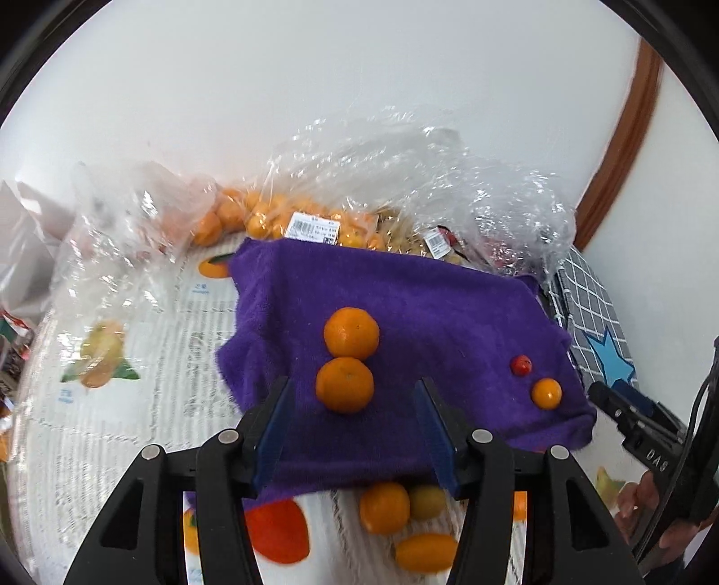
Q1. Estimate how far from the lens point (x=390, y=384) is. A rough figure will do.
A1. 22 cm

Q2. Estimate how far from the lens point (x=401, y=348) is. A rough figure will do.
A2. 24 cm

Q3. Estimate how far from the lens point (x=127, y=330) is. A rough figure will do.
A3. 18 cm

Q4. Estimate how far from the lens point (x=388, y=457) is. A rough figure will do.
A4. 18 cm

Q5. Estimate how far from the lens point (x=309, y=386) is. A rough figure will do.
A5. 20 cm

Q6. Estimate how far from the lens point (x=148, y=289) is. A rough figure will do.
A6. 21 cm

